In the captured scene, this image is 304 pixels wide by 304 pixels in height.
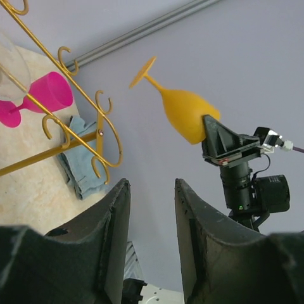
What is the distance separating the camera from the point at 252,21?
0.774 metres

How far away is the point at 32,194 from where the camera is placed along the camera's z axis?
603 millimetres

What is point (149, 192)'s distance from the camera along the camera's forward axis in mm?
922

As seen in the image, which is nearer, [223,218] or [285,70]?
[223,218]

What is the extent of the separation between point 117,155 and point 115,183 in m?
0.111

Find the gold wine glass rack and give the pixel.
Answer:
(98,135)

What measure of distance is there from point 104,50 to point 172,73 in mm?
269

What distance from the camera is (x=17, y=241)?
0.033m

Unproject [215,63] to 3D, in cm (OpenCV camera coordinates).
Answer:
(21.0, -29.2, 81.7)

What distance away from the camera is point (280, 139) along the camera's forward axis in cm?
49.5

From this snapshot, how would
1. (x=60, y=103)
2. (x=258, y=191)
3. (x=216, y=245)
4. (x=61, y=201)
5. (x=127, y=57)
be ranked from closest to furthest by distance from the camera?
(x=216, y=245) → (x=258, y=191) → (x=60, y=103) → (x=61, y=201) → (x=127, y=57)

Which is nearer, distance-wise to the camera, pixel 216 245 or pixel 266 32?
pixel 216 245

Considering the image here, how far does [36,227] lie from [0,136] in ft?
0.752

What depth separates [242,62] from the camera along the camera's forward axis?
0.795 meters

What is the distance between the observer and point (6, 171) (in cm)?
35.6

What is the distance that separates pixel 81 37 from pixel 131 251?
790mm

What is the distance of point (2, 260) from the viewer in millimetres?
32

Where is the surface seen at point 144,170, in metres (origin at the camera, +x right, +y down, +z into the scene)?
(-0.027, 0.069, 0.918)

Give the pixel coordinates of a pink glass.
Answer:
(41, 95)
